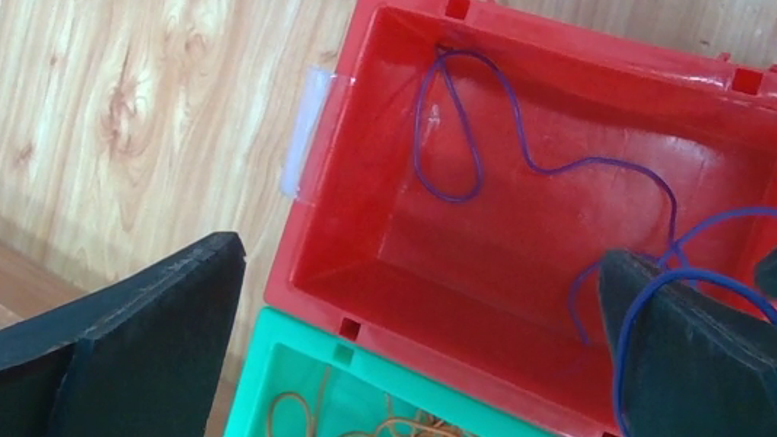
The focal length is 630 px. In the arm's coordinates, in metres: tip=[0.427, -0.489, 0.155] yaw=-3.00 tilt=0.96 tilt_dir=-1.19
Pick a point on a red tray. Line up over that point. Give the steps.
Red tray: at (421, 274)
Going straight down, the gripper lands at: (517, 233)
Error right in the image ≈ -0.042 m
Error up in the image ≈ -0.020 m
Image right, in the arm's axes = (cos(yaw), sin(yaw)) = (cos(-3.00), sin(-3.00)) = (-0.990, -0.141)
Image up, in the arm's axes = (-sin(yaw), cos(yaw)) = (0.141, -0.990)
Move = error right × image right + error up × image up = -0.042 × (-0.990, -0.141) + (-0.020) × (0.141, -0.990) = (0.039, 0.026) m
Target = tip + move = (0.427, -0.489) + (0.039, 0.026) = (0.466, -0.463) m
Distance to move = √(0.039² + 0.026²) = 0.047 m
Lined up to begin with (within 0.02 m)? 0.047 ≥ 0.02, so no
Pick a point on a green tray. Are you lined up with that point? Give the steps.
Green tray: at (293, 351)
Going straight down, the gripper lands at: (517, 233)
Error right in the image ≈ -0.070 m
Error up in the image ≈ -0.044 m
Image right, in the arm's axes = (cos(yaw), sin(yaw)) = (cos(-3.00), sin(-3.00)) = (-0.990, -0.141)
Image up, in the arm's axes = (-sin(yaw), cos(yaw)) = (0.141, -0.990)
Move = error right × image right + error up × image up = -0.070 × (-0.990, -0.141) + (-0.044) × (0.141, -0.990) = (0.063, 0.053) m
Target = tip + move = (0.427, -0.489) + (0.063, 0.053) = (0.490, -0.436) m
Distance to move = √(0.063² + 0.053²) = 0.082 m
Lined up (within 0.02 m)? 0.082 ≥ 0.02, so no
